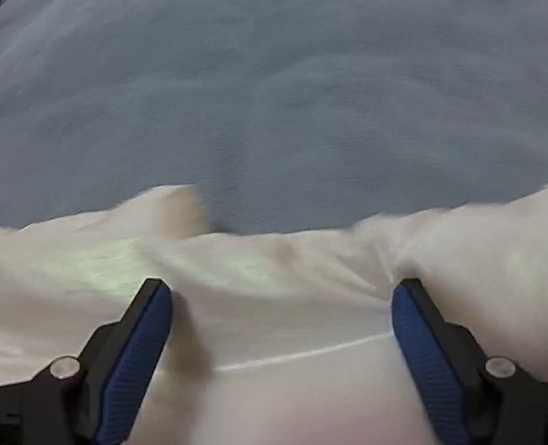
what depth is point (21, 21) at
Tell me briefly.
Around 61.8 cm.
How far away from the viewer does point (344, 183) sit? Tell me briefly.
Close to 21.2 cm.
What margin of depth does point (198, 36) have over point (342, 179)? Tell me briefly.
Point (198, 36) sits 13.7 cm further back.
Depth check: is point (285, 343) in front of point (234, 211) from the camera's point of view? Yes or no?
Yes.
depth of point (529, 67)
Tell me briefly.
It's roughly 22.6 cm from the lens.
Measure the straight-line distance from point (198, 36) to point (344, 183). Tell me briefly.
23.1 cm or so.
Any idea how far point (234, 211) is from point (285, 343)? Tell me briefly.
Straight line: 10.9 cm.
